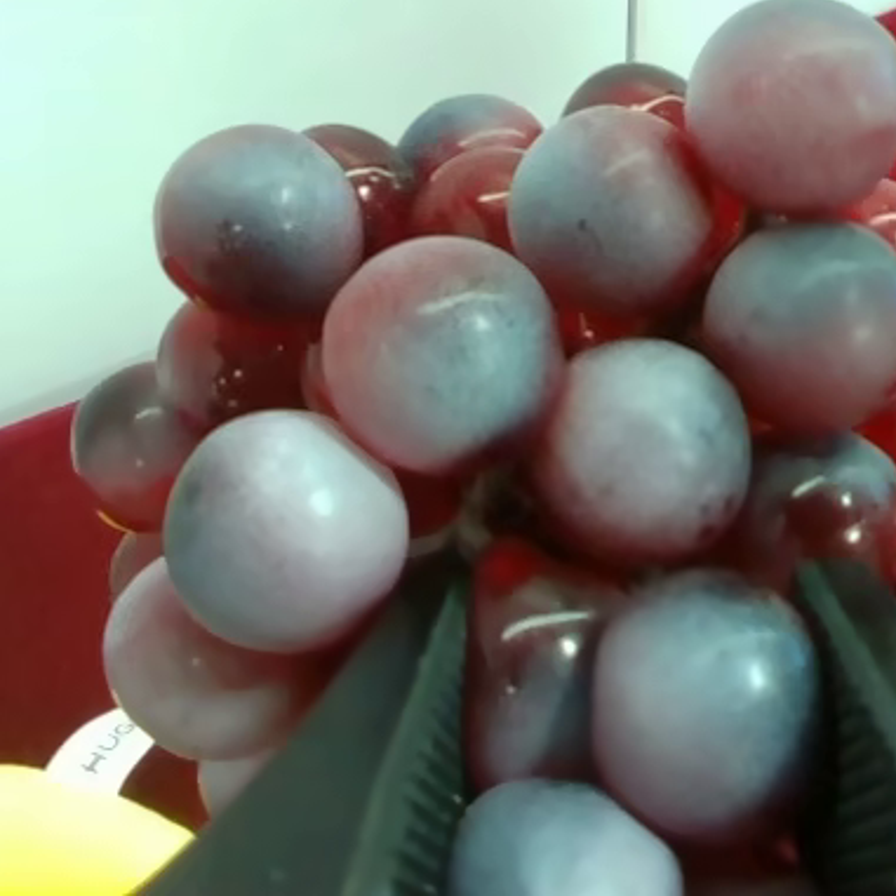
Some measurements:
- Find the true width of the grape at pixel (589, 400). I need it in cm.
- Approx. 1.6 cm.
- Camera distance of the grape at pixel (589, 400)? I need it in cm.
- Approx. 11.0 cm.
